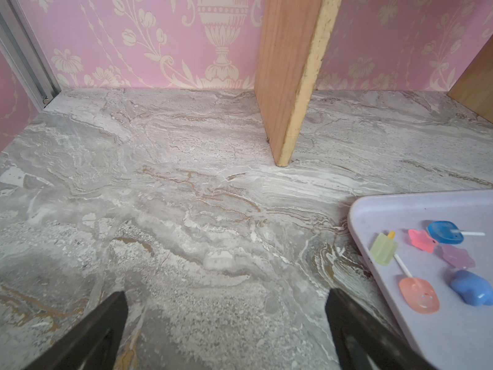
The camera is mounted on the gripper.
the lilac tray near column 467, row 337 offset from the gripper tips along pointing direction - 0.02 metres.
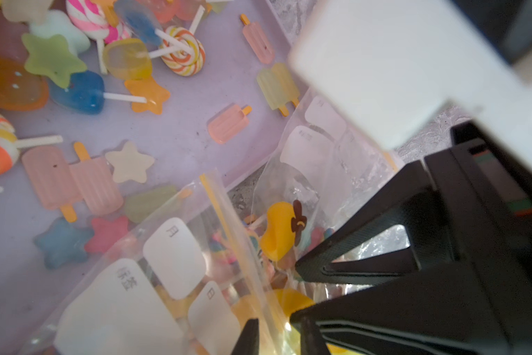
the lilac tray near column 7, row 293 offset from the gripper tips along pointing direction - 0.01 metres.
